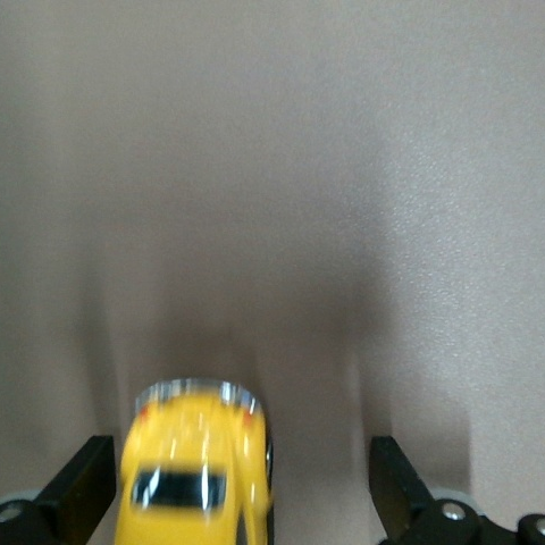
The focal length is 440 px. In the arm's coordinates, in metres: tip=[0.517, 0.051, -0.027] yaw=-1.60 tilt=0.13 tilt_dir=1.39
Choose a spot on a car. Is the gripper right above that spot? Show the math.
Car: at (196, 460)
Spot straight below the gripper: (245, 443)
Offset right in the picture ≈ -0.003 m
Offset up in the picture ≈ 0.016 m, ignoring height (the point only appears below the landing spot because of the viewpoint)
Picture right, in the arm's axes = (cos(yaw), sin(yaw)) = (cos(-1.60), sin(-1.60)) = (-0.029, -1.000)
Picture up, in the arm's axes = (-sin(yaw), cos(yaw)) = (1.000, -0.029)
Move = offset right × picture right + offset up × picture up = -0.003 × (-0.029, -1.000) + 0.016 × (1.000, -0.029) = (0.016, 0.003) m
Target = tip + move = (0.517, 0.051) + (0.016, 0.003) = (0.533, 0.054) m
Length of the move = √(0.016² + 0.003²) = 0.016 m
Lined up (within 0.02 m)? 0.016 < 0.02, so yes
